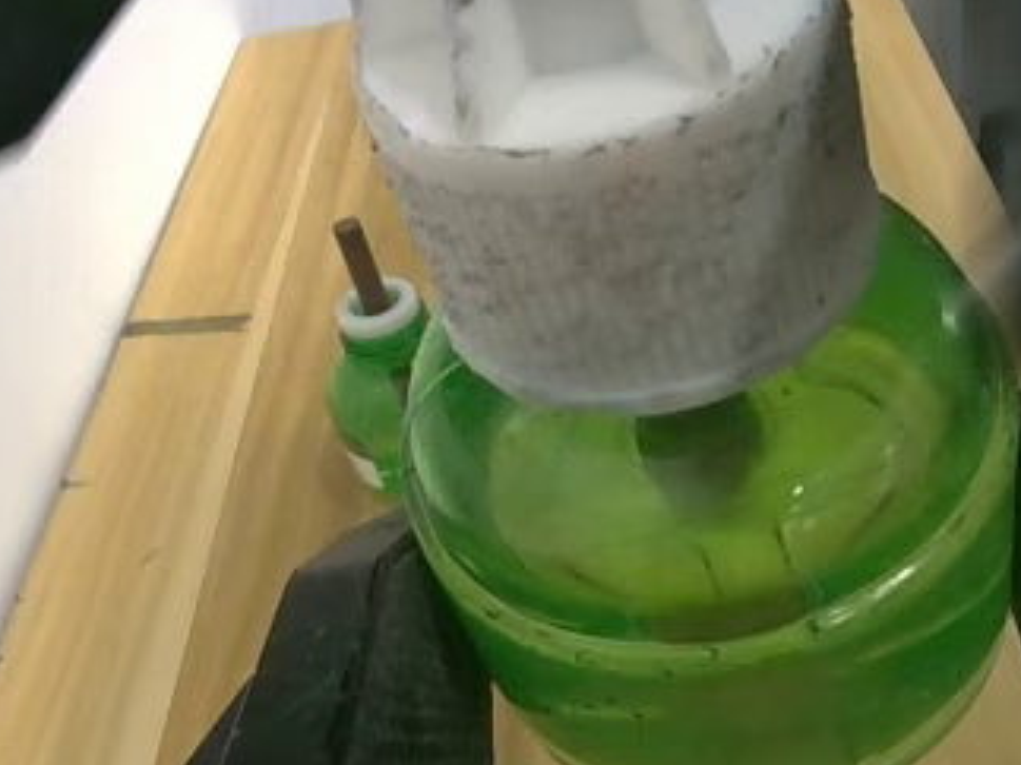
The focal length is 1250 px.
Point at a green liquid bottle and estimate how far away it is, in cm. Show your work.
Pixel: (706, 516)
Opposite edges: (459, 614), (1016, 457)
Span in pixels = √((1016 - 459)² + (614 - 457)²) = 579 px
True span ≈ 3.7 cm
Depth = focal length × true span / span in pixels = 1250 × 3.7 / 579 = 8.0 cm
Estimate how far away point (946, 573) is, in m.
0.077
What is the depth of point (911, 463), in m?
0.075
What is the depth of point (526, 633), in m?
0.078
